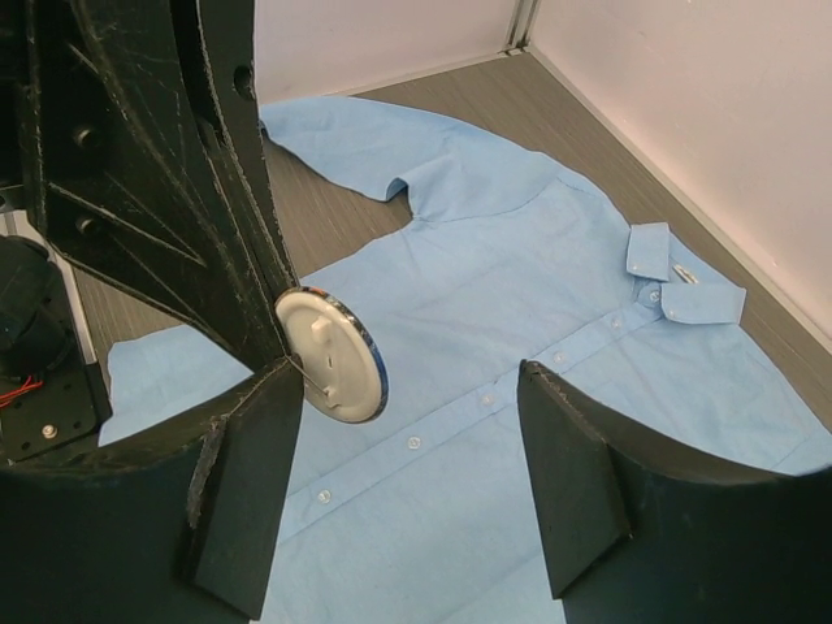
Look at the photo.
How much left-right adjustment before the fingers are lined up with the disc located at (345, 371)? left by 0.017 m
